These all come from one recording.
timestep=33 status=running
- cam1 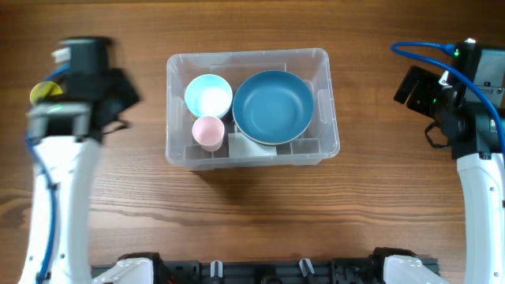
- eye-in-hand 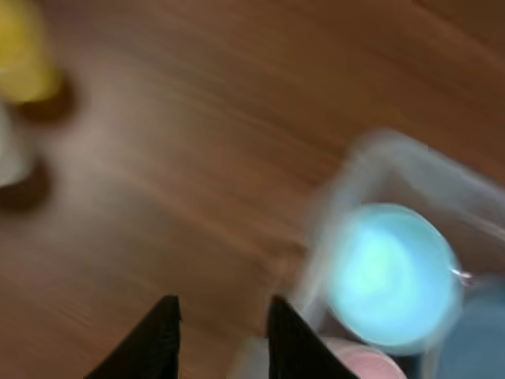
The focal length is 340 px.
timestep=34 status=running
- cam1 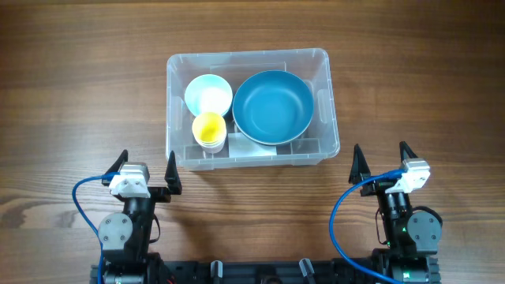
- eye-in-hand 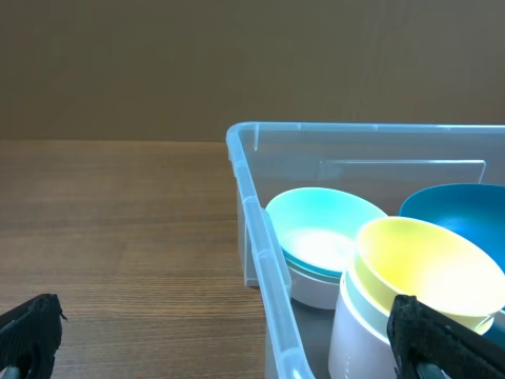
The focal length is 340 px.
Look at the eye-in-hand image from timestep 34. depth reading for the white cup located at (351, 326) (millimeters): 198
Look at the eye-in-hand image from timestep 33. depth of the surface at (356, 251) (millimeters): 350
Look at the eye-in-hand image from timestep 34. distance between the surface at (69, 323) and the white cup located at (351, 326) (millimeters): 229
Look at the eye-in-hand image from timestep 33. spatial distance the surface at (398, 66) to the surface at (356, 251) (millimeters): 234
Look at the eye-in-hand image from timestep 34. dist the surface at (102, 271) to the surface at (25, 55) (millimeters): 392
